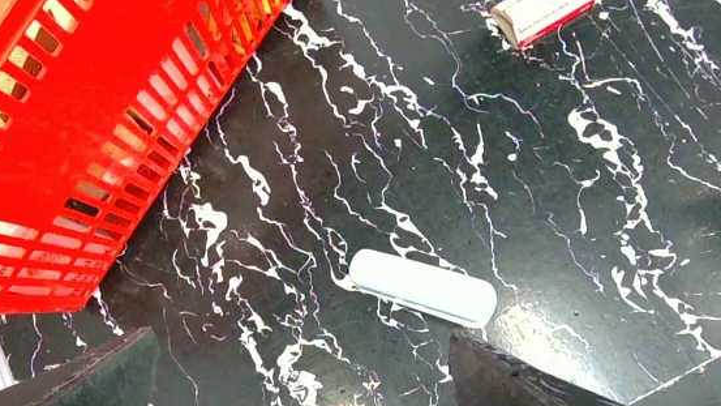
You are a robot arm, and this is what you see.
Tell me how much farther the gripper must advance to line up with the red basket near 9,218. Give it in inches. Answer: 5.9
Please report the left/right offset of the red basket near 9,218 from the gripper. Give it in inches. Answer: left 7.3
